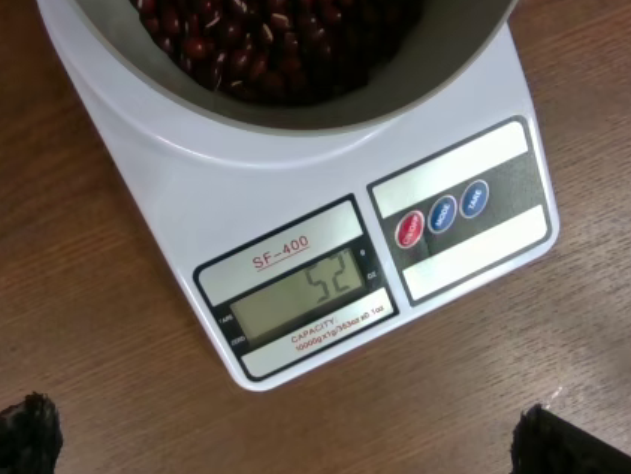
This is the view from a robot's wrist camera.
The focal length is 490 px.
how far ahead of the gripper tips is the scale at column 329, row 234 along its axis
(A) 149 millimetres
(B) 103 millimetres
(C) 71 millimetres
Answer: (B) 103 millimetres
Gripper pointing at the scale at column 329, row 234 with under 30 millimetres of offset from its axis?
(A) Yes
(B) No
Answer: (A) Yes
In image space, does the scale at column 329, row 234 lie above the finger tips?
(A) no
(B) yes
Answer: (B) yes
